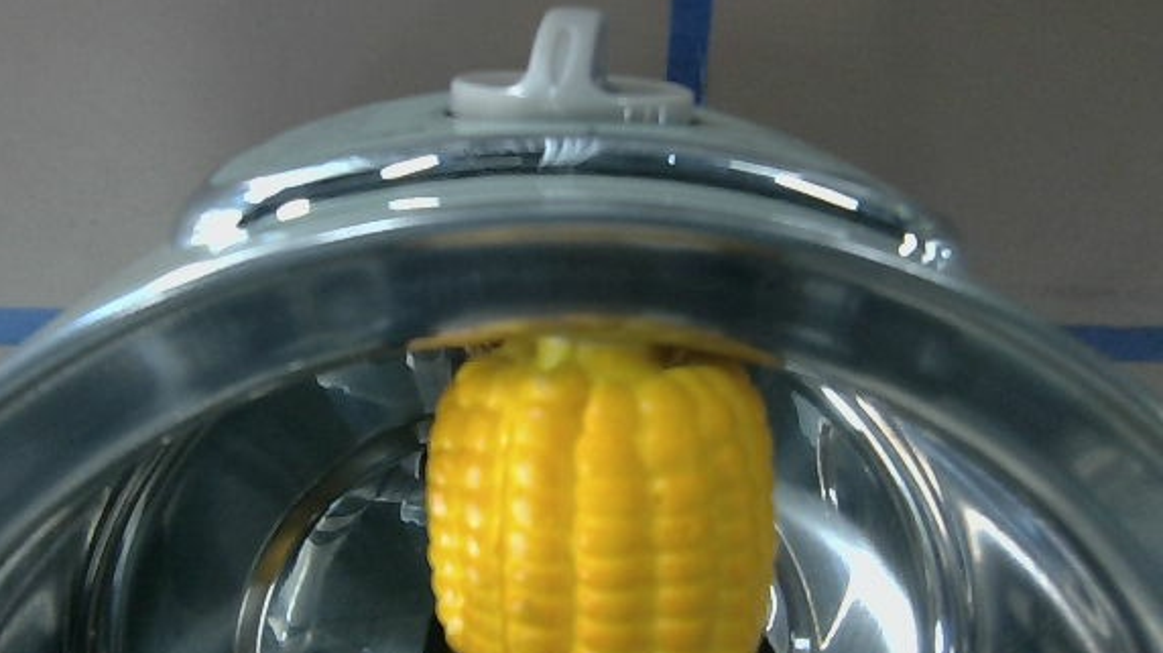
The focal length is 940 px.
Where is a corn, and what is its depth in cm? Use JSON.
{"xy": [600, 479], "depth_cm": 12.0}
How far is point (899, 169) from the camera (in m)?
0.242
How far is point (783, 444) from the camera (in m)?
0.192
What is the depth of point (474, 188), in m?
0.122
